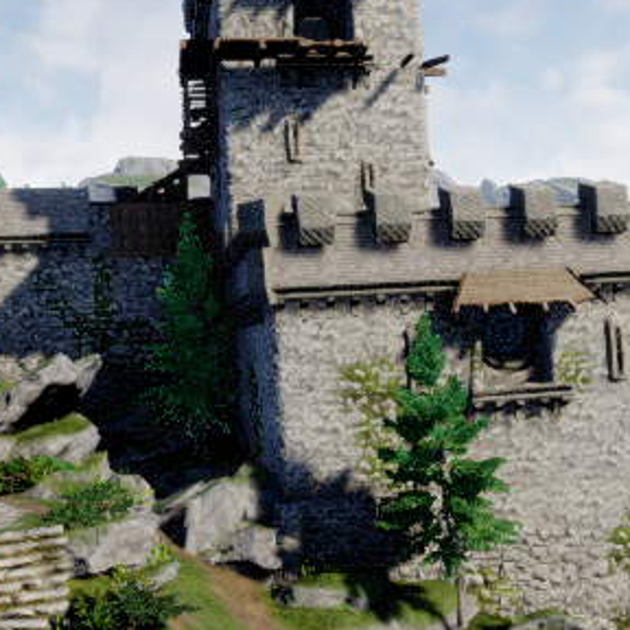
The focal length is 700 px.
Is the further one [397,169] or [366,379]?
[397,169]

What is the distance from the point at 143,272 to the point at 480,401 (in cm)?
2028

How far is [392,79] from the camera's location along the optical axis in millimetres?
34220

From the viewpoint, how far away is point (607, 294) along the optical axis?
29930 millimetres

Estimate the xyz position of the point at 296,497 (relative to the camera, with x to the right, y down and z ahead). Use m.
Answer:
(-0.80, 6.96, 26.43)

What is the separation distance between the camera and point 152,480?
109 ft

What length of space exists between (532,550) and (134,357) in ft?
73.6

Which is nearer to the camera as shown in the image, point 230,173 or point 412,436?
point 412,436

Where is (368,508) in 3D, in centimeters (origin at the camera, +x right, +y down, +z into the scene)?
(195, 744, 2691)

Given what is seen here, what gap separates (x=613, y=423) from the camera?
29.7m

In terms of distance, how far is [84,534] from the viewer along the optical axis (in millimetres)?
15064

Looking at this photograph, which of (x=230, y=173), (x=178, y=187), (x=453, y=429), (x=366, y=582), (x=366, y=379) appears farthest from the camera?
(x=178, y=187)

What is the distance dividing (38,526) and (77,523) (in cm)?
123

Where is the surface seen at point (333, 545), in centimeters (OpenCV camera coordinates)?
(61, 870, 2625)

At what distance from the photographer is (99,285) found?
126 feet

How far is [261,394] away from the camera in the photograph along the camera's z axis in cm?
2957

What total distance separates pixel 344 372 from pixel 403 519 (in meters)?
5.93

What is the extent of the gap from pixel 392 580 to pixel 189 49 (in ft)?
78.1

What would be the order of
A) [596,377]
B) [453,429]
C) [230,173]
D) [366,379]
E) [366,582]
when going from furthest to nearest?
[230,173] > [596,377] > [366,379] > [366,582] > [453,429]

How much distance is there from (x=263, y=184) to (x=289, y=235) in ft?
22.0

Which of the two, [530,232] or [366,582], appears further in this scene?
[530,232]

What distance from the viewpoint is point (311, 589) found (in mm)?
23892

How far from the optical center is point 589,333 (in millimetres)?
29700
